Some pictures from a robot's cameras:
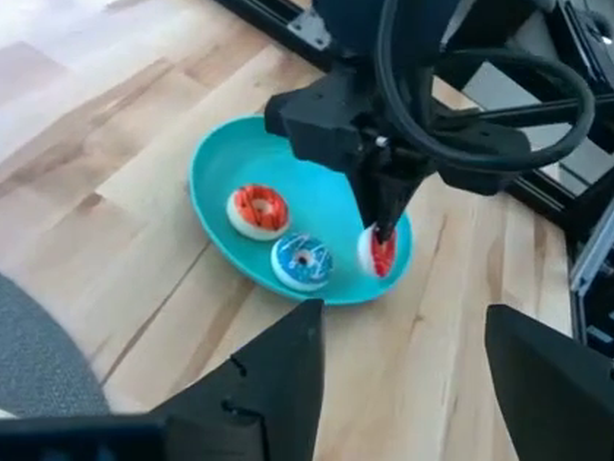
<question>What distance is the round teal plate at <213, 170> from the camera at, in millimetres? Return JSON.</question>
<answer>{"answer_mm": 408}</answer>
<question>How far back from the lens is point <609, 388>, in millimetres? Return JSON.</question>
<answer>{"answer_mm": 62}</answer>
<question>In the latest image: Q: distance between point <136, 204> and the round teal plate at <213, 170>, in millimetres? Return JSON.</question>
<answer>{"answer_mm": 67}</answer>
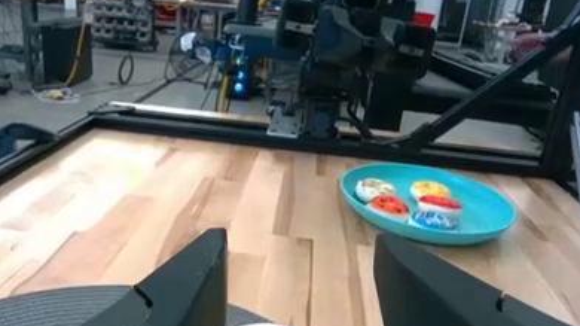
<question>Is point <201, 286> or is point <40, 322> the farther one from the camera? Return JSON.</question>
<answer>{"answer": "point <40, 322>"}</answer>
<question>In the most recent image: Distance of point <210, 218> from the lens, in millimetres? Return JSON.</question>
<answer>{"answer_mm": 477}</answer>
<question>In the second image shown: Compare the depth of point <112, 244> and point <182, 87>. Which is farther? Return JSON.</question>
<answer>{"answer": "point <182, 87>"}</answer>
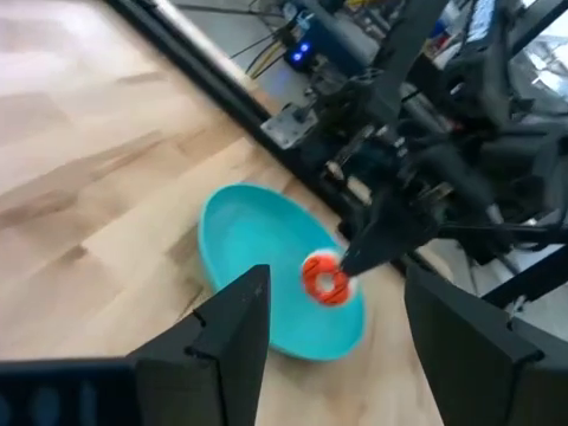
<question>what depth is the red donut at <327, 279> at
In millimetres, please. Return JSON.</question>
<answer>{"answer_mm": 324}</answer>
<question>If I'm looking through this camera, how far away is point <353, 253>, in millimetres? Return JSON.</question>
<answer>{"answer_mm": 315}</answer>
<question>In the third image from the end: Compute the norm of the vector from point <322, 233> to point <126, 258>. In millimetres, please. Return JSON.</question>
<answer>{"answer_mm": 162}</answer>
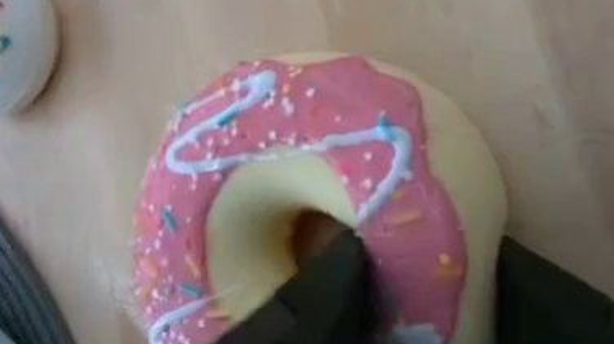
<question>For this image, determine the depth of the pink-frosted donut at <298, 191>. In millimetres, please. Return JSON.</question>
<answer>{"answer_mm": 104}</answer>
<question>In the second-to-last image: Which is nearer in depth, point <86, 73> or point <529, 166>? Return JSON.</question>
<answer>{"answer": "point <529, 166>"}</answer>
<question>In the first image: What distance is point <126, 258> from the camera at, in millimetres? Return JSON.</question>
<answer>{"answer_mm": 344}</answer>
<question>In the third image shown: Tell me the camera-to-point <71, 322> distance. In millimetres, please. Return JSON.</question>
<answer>{"answer_mm": 242}</answer>
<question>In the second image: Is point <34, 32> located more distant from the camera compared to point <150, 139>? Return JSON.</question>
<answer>{"answer": true}</answer>
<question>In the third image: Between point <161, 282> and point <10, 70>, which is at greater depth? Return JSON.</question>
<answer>{"answer": "point <10, 70>"}</answer>
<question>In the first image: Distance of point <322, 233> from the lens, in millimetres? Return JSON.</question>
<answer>{"answer_mm": 427}</answer>
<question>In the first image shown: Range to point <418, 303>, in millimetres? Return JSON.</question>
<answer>{"answer_mm": 426}</answer>
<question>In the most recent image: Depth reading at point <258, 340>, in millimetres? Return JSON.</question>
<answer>{"answer_mm": 65}</answer>
